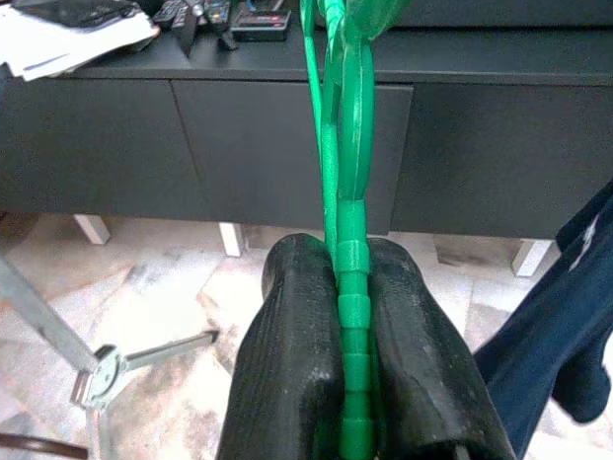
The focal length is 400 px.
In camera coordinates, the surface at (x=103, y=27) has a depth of 644 mm.
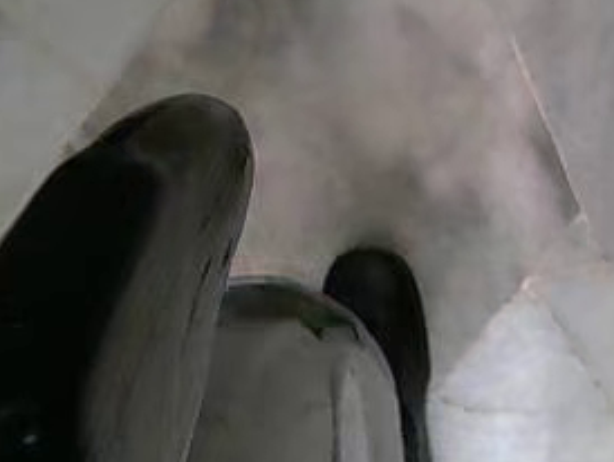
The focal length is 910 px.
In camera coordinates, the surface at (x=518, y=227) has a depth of 617 mm.
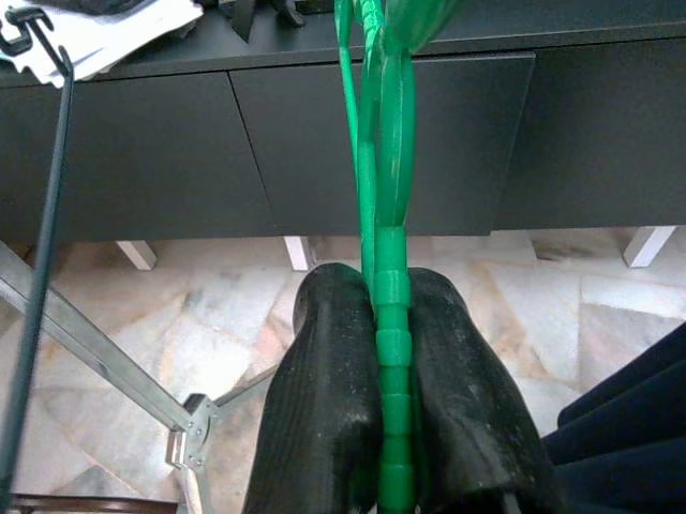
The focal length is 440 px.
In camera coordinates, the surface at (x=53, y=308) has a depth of 338 mm.
